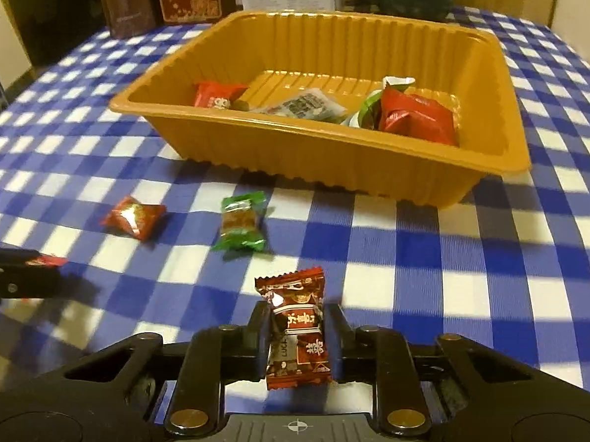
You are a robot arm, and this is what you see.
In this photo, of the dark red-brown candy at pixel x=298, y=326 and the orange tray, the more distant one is the orange tray.
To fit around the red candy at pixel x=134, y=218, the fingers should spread 1in.
